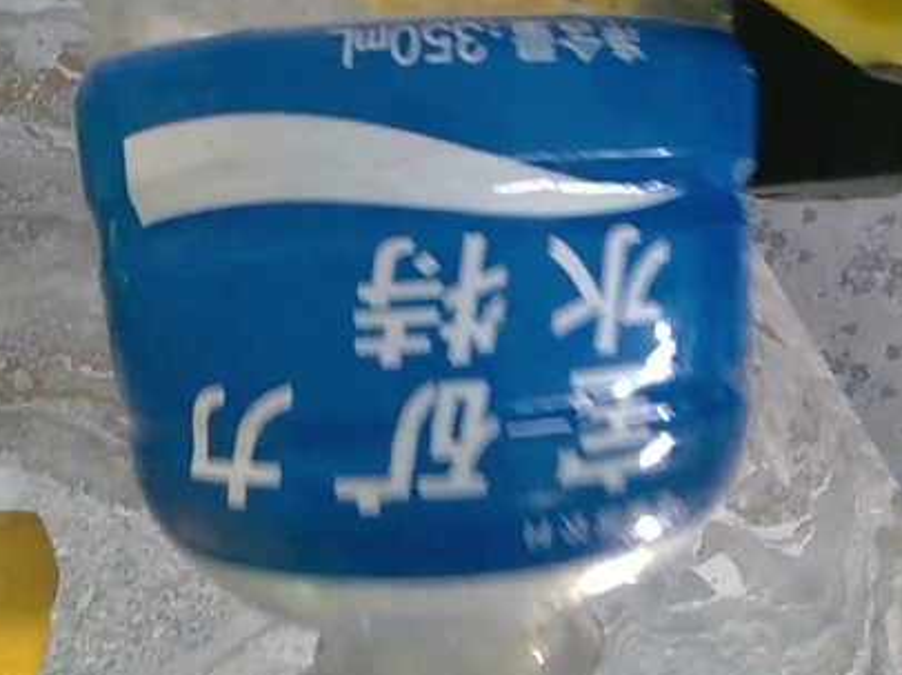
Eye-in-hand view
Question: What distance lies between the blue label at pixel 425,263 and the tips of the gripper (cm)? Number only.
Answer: 4.1

